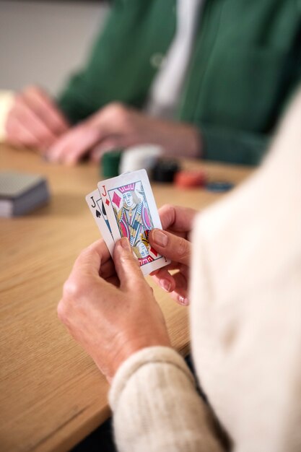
Operator: What would a ruler say the red poker chip at pixel 190,178 is, lengthwise?
Robot: 4.0 cm.
